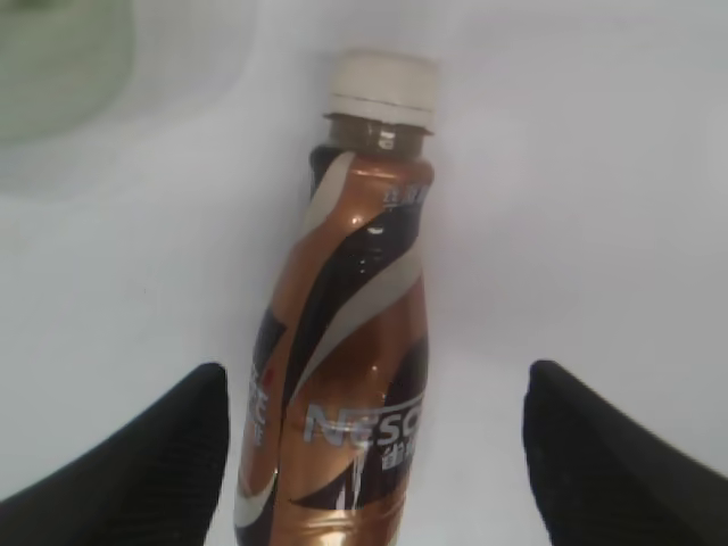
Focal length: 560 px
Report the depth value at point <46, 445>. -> 24.1 centimetres.
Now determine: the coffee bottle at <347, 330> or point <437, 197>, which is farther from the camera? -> Point <437, 197>.
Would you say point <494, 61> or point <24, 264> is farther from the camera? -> Point <24, 264>.
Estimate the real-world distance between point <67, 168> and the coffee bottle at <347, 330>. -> 12.4 centimetres.
